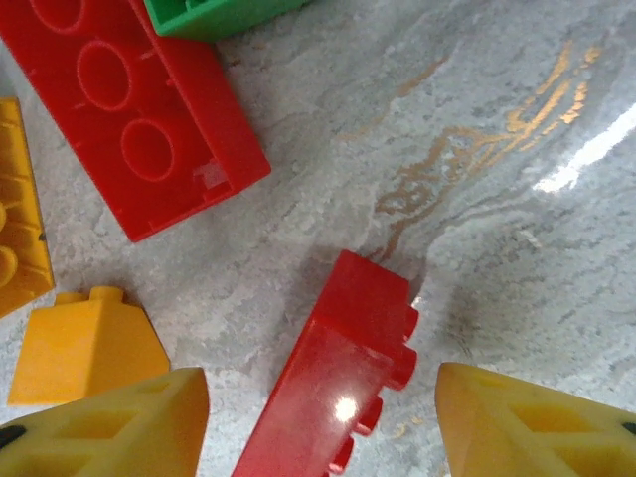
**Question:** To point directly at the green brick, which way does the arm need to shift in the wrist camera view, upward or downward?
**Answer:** up

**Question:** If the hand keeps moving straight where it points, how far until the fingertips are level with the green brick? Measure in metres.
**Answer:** 0.010 meters

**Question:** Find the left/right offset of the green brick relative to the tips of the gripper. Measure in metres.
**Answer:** 0.021 meters to the left

